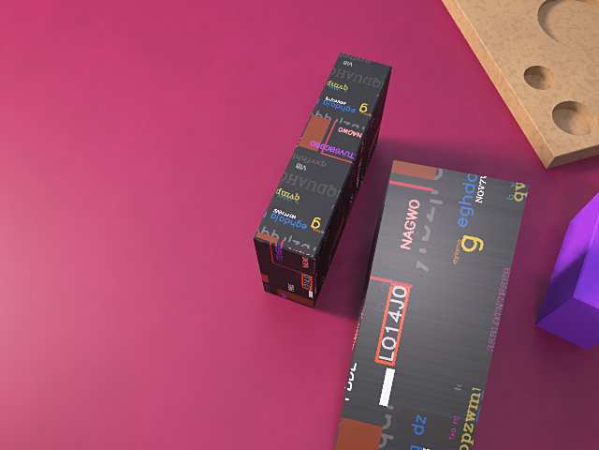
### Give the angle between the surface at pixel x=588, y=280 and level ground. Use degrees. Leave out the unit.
0

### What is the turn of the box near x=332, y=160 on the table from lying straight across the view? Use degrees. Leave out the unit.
69

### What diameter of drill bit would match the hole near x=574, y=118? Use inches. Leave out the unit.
1

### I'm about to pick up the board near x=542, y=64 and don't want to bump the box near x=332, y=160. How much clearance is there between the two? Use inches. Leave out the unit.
4

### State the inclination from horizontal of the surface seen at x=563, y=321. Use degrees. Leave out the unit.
90

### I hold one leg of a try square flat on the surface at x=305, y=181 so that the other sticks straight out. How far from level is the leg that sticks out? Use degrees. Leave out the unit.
90

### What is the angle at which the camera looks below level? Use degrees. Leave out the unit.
63

